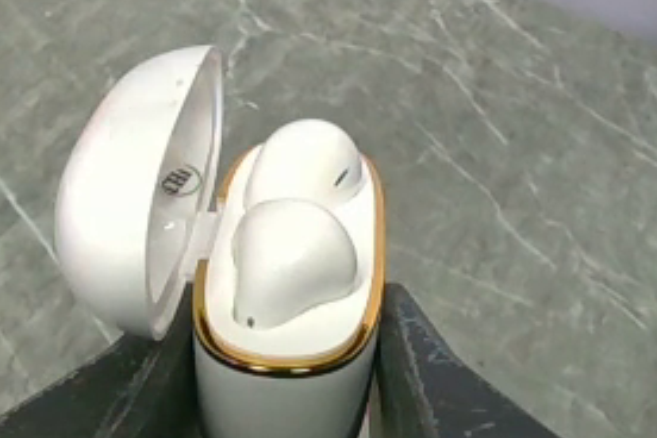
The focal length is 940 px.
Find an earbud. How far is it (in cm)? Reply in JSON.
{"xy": [293, 248], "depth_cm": 10.6}
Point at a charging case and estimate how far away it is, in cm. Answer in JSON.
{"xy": [144, 224], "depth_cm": 10.2}
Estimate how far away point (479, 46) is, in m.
0.65
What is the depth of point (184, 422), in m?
0.11
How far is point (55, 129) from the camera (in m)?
0.52
